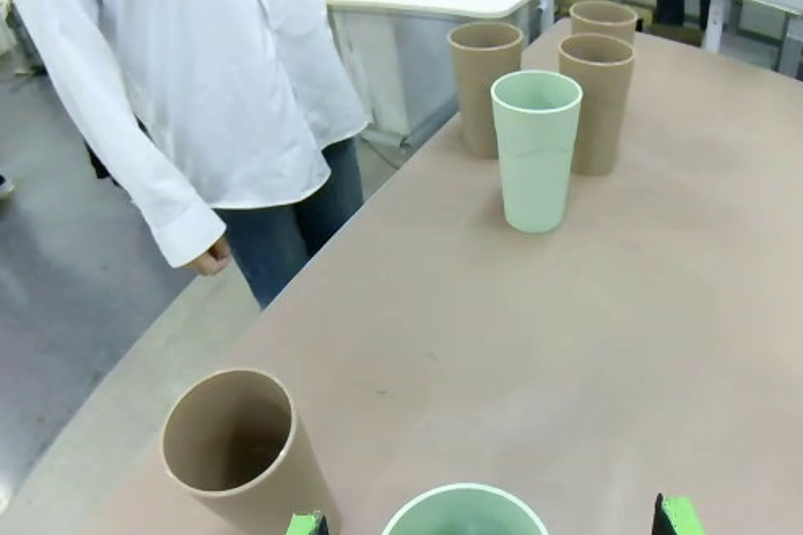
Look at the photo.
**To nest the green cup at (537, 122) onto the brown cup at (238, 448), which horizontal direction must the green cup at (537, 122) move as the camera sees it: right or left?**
left

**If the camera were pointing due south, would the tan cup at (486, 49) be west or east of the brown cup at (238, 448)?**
west

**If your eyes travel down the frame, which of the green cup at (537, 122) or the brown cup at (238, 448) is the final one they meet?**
the brown cup

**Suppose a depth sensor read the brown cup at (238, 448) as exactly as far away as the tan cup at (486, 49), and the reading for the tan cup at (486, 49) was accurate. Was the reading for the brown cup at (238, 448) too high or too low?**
too high

